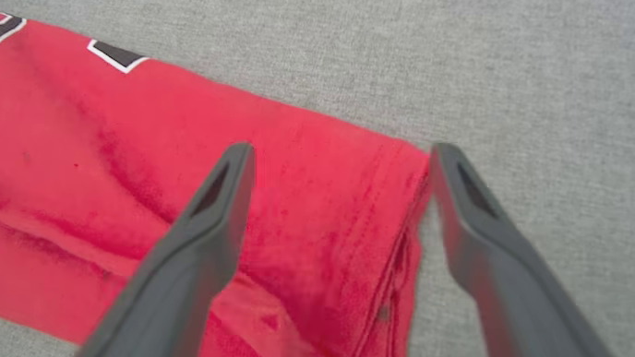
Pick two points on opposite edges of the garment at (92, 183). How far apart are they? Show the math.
Real span ≈ 12.8 cm
Endpoints: (43, 330), (137, 54)
Apparent span = √((137 - 43)² + (330 - 54)²) = 292 px
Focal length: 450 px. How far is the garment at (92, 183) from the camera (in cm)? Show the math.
Distance from the camera = focal length · real span / apparent span = 450 · 12.8 / 292 = 19.7 cm
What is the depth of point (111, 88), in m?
0.21
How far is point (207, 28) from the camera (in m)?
0.23
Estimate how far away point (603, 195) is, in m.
0.17
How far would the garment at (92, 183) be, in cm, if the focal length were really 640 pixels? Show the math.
Distance from the camera = focal length · real span / apparent span = 640 · 12.8 / 292 = 28.1 cm
